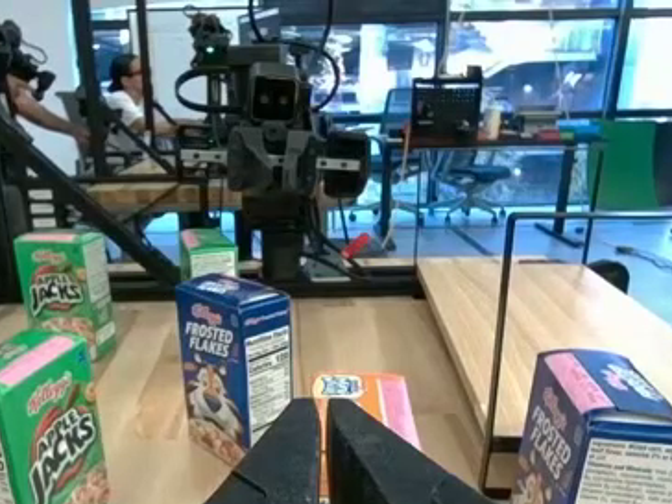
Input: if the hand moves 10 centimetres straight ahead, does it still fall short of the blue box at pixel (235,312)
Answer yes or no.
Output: Yes
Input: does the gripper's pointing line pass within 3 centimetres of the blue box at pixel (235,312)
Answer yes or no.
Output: No
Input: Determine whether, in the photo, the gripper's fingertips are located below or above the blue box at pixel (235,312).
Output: The gripper's fingertips appear below the blue box at pixel (235,312) in the photo.
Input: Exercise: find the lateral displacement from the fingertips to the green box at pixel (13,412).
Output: For the green box at pixel (13,412): 12.7 centimetres left.
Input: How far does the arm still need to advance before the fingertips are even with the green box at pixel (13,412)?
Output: Still 14.1 centimetres.
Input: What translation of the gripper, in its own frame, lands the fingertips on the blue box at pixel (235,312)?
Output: Measured from the fingertips in the tool frame, the blue box at pixel (235,312) lies 3.5 centimetres left, 6.2 centimetres down and 24.3 centimetres forward.
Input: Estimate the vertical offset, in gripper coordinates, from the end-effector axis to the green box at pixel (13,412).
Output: The gripper's vertical error to the green box at pixel (13,412), expressed in its own frame, is 7.4 centimetres down.
